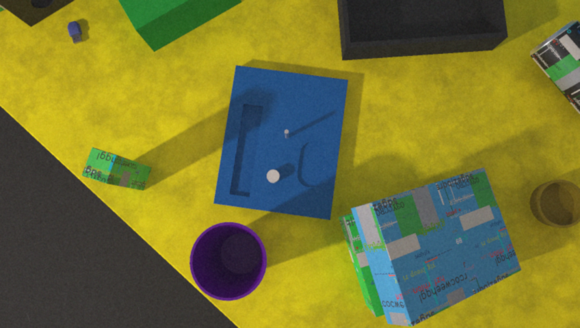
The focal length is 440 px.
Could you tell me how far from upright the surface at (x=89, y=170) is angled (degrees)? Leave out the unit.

90

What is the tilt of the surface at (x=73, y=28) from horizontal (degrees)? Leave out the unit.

1

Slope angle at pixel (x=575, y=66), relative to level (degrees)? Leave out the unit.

39

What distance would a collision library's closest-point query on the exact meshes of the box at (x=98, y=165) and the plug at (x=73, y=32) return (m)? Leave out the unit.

0.19

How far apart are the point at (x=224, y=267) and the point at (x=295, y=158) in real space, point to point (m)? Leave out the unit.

0.17

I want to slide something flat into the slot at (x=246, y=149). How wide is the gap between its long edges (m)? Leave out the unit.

0.03

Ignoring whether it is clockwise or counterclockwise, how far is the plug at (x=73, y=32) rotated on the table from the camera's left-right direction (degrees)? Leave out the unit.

72

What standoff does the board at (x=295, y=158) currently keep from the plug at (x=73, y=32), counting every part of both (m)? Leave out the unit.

0.22

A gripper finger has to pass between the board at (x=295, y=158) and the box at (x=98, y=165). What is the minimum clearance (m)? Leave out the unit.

0.09

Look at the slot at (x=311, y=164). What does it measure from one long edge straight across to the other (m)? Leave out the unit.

0.03

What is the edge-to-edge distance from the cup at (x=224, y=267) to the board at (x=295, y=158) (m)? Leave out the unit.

0.03

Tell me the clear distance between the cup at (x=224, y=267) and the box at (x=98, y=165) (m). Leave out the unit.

0.12

